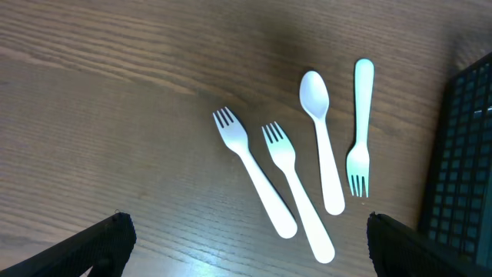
Measured from the camera, the white fork at pixel x=231, y=130 is 279 mm away.
The camera sees the white spoon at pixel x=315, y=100 at a depth of 286 mm.
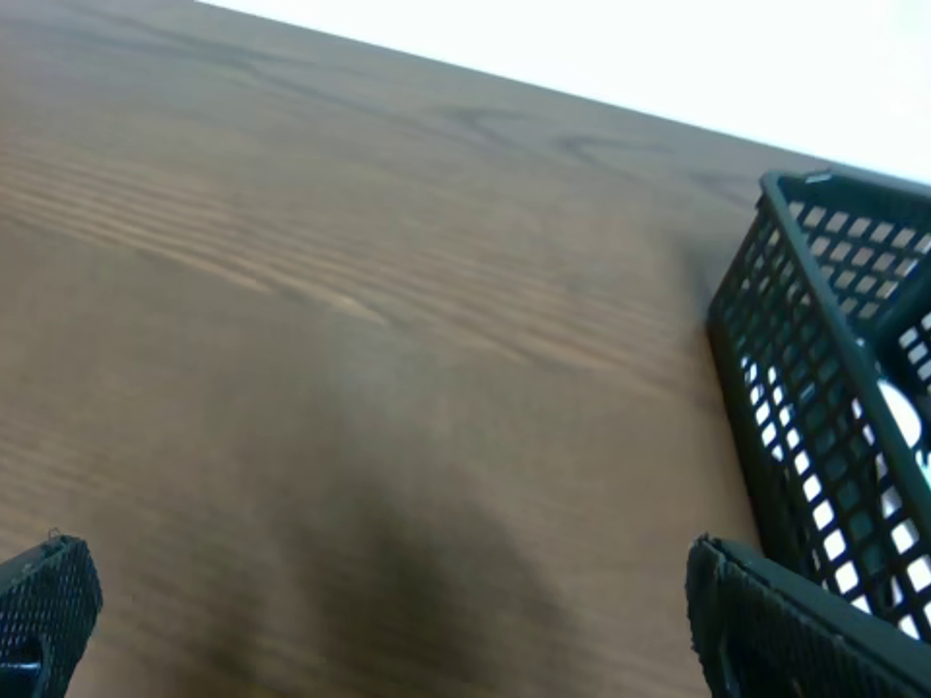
Measured from the camera, the black container at pixel x=842, y=260 is 337 mm away.
